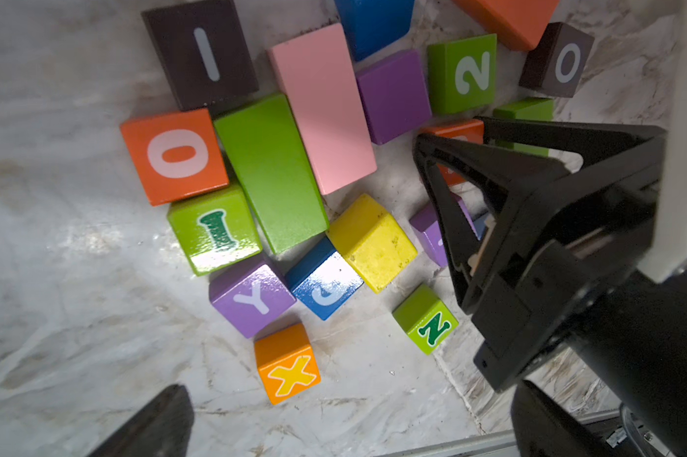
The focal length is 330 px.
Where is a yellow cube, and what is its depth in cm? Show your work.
Pixel: (369, 239)
Opposite edges: (344, 212), (399, 272)
Span in pixels = √((399 − 344)² + (272 − 212)²) = 81 px
Real span ≈ 3.8 cm
Depth = focal length × real span ÷ span in pixels = 330 × 3.8 ÷ 81 = 15.5 cm
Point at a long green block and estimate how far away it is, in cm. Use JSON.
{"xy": [535, 108], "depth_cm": 17.8}
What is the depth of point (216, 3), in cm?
10.9
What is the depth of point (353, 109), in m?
0.140
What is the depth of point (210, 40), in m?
0.112
